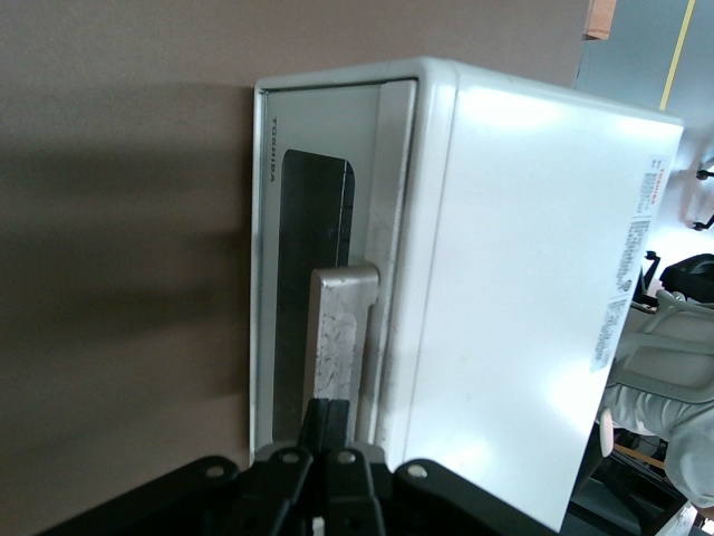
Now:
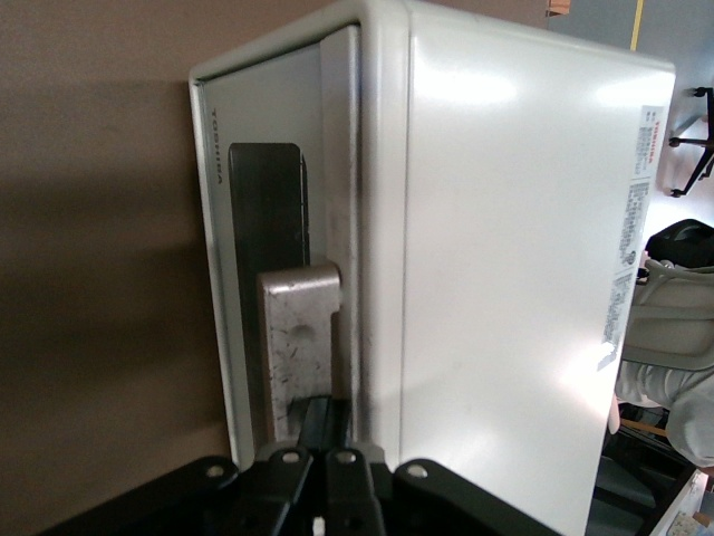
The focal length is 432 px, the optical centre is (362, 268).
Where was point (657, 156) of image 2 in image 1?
[659, 199]
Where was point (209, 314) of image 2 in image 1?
[243, 294]
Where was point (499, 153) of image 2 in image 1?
[517, 188]
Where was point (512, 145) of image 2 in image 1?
[529, 182]
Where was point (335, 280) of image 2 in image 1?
[375, 279]
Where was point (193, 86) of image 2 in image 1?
[258, 94]
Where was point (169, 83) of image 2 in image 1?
[235, 87]
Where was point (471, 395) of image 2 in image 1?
[472, 387]
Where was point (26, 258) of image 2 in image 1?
[99, 228]
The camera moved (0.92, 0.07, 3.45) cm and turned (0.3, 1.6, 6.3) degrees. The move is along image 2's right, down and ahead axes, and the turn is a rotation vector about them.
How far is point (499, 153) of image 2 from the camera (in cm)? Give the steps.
In image 1: (517, 188)
Lens distortion: small
Corrected for the turn = (517, 188) rotated by (-0.3, -1.6, -6.3) degrees = (494, 175)
Shift in y = 175 − 153 = 22 px
Pixels from centre = 175 − 268 = -93 px
Depth = (focal length × move down − pixels from centre × move ahead) ÷ shift = (432 × 0.07 − (-93) × 3.45) ÷ 22 = (30.24 − (-320.85)) ÷ 22 = 351.09 ÷ 22 = 16.0 cm
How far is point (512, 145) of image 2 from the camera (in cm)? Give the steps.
In image 1: (529, 182)
Lens distortion: small
Corrected for the turn = (529, 182) rotated by (-0.3, -1.6, -6.3) degrees = (505, 168)
Shift in y = 168 − 145 = 23 px
Pixels from centre = 168 − 268 = -100 px
Depth = (focal length × move down − pixels from centre × move ahead) ÷ shift = (432 × 0.07 − (-100) × 3.45) ÷ 23 = (30.24 − (-345)) ÷ 23 = 375.24 ÷ 23 = 16.3 cm
